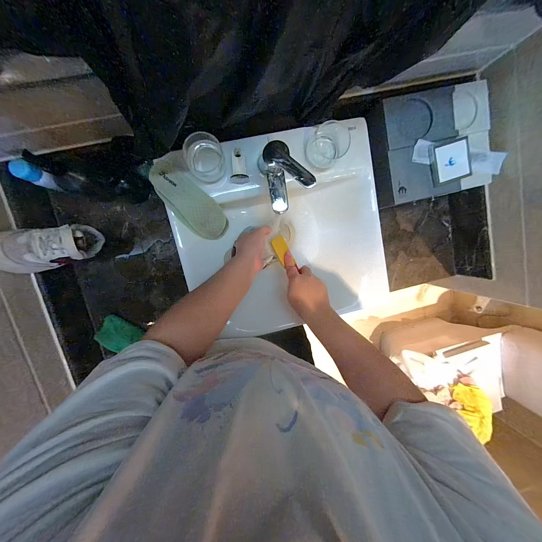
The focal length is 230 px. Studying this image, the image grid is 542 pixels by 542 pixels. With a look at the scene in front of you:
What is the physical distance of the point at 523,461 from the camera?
1195mm

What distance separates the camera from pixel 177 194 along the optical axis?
47.0 centimetres

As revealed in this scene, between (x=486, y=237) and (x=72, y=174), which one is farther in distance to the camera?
(x=486, y=237)

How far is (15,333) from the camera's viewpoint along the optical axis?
447 mm

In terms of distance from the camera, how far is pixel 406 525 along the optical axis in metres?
0.170

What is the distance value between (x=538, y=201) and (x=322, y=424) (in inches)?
26.96

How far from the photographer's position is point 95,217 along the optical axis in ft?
1.865

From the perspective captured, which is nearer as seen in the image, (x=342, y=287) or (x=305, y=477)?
(x=305, y=477)

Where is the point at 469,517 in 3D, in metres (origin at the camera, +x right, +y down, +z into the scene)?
(0.156, 0.193, 0.179)

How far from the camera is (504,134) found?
523 millimetres

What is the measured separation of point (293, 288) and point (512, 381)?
1890 millimetres

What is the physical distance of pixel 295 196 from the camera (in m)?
0.578

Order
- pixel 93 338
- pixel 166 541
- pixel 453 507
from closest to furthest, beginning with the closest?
pixel 166 541
pixel 453 507
pixel 93 338

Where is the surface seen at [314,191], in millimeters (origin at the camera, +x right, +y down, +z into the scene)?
(109, -198, 572)

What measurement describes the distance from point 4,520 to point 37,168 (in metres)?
0.573

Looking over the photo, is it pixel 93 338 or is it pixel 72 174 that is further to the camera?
pixel 93 338

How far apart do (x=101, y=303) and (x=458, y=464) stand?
75.4 centimetres

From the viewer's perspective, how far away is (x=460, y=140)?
0.522 metres

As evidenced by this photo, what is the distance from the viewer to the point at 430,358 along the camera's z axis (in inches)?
42.88

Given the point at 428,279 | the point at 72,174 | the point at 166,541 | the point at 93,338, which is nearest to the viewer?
the point at 166,541

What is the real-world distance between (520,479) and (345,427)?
1845mm

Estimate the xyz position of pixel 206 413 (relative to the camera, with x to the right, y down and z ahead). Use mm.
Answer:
(-60, 132, 212)

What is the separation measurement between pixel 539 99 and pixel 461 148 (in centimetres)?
13.5
